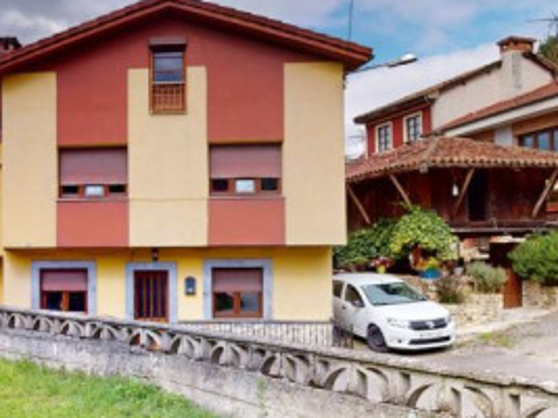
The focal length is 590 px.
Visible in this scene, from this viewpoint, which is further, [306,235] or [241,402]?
[306,235]

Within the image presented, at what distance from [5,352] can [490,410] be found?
875 centimetres

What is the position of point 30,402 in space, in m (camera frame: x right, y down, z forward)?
(-3.18, 2.48, 6.82)

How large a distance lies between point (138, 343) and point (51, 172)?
5769 mm

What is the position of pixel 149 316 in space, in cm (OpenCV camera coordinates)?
(-321, 260, 1371)

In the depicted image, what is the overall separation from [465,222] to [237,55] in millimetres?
9798

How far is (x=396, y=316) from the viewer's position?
13.7 metres

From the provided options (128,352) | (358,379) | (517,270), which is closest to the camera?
(358,379)

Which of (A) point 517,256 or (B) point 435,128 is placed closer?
(A) point 517,256

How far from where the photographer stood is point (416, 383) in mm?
5519

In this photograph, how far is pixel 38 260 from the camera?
13119 mm

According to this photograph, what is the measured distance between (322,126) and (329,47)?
1753mm

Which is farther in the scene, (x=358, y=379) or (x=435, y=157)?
(x=435, y=157)

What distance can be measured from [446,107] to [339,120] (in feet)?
52.8

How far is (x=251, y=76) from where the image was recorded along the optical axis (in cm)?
1413

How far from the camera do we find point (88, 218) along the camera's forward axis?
507 inches

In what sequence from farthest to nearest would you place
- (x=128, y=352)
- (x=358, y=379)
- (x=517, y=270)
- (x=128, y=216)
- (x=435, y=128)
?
1. (x=435, y=128)
2. (x=517, y=270)
3. (x=128, y=216)
4. (x=128, y=352)
5. (x=358, y=379)

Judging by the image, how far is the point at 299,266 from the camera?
14577mm

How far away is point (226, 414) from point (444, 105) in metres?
24.7

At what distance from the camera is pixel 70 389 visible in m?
7.66

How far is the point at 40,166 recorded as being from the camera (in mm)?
12654

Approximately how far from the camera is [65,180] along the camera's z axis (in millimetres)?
12990

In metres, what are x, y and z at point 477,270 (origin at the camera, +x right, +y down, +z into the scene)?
(4.79, 1.71, 17.57)
